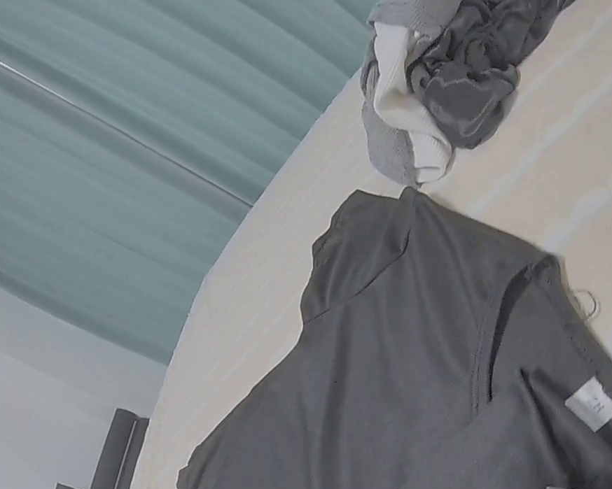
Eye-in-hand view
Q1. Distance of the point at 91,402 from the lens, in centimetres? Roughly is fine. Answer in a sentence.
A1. In camera coordinates, the point at 91,402 has a depth of 224 centimetres.

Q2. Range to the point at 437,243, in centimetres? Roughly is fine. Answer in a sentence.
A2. The camera sees the point at 437,243 at a depth of 26 centimetres.

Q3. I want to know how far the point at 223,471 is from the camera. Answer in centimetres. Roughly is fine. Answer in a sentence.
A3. The camera is separated from the point at 223,471 by 39 centimetres.

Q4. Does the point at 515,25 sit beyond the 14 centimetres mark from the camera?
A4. Yes

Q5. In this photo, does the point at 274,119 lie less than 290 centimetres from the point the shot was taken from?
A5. Yes

